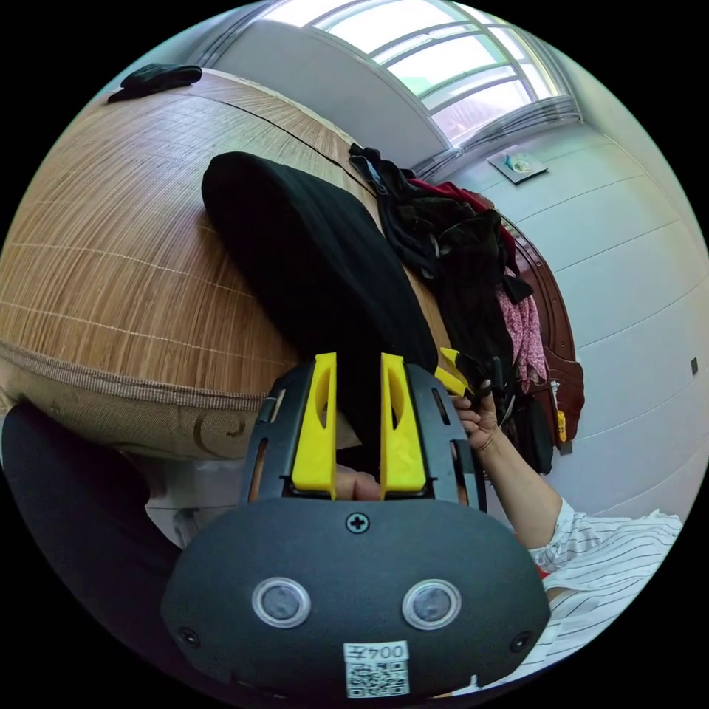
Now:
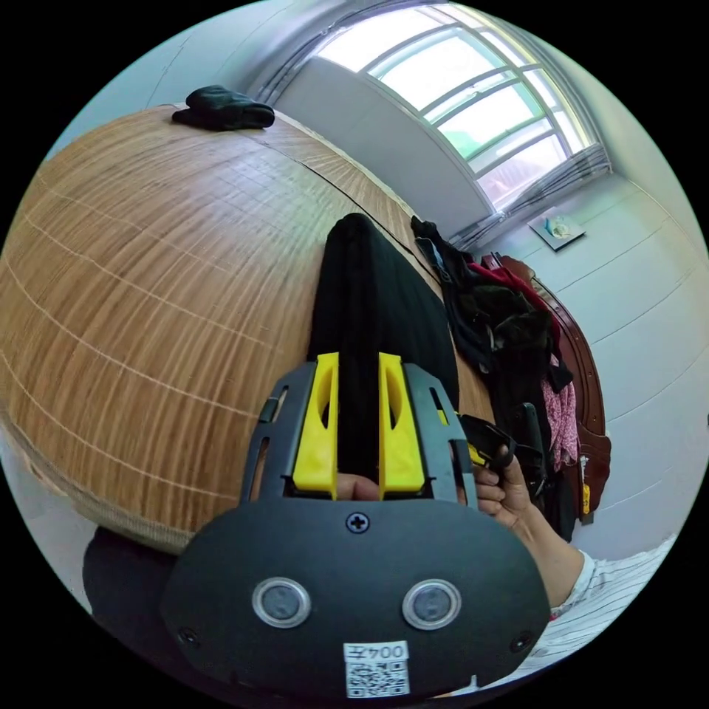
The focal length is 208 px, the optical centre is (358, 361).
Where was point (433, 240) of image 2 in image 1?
[369, 158]
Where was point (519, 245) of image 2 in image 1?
[478, 179]
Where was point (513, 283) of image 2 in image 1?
[459, 195]
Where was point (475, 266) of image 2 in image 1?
[417, 182]
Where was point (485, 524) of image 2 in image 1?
on the gripper
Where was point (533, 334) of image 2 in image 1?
[479, 235]
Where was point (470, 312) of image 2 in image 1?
[409, 219]
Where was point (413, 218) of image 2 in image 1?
[353, 145]
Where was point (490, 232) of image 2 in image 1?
[447, 166]
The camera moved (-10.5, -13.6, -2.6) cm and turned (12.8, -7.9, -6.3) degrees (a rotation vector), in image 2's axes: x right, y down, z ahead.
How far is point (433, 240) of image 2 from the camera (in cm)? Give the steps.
Same point in image 1: (369, 158)
Lens distortion: too large to triangulate
Estimated depth: about 80.6 cm
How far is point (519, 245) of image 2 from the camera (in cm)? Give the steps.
Same point in image 1: (478, 179)
Lens distortion: too large to triangulate
Estimated depth: about 165.7 cm
